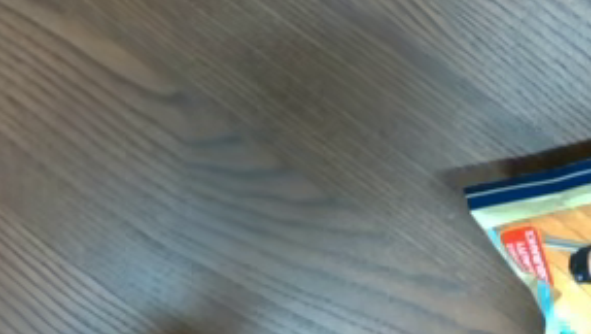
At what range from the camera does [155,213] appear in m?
0.380

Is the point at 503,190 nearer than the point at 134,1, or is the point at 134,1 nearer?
the point at 503,190

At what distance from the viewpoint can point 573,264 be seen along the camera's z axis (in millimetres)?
292

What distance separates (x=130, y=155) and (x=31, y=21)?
3.60 inches

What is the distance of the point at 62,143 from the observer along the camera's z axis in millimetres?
380

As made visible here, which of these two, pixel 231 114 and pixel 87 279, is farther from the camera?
pixel 87 279

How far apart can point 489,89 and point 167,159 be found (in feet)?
0.579

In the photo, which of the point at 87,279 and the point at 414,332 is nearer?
the point at 414,332

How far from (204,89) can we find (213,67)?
1.3 centimetres

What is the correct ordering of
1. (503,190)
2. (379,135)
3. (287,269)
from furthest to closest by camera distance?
(287,269)
(379,135)
(503,190)

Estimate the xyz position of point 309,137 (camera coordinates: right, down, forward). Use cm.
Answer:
(0.8, -1.6, 35.8)

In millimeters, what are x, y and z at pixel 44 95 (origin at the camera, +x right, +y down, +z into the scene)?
(-140, -40, 376)

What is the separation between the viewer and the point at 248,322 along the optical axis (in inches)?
15.14

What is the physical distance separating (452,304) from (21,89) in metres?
0.265

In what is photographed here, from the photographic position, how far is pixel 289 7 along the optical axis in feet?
1.134

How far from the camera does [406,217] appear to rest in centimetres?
35.9

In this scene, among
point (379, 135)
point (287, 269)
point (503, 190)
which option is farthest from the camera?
point (287, 269)

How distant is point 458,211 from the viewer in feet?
1.161

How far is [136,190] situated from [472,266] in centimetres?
18.8

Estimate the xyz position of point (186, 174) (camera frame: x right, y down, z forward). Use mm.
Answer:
(-60, 3, 373)

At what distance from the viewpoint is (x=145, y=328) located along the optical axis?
0.395 meters

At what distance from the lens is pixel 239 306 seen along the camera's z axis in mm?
383

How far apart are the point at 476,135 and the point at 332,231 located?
3.65 inches
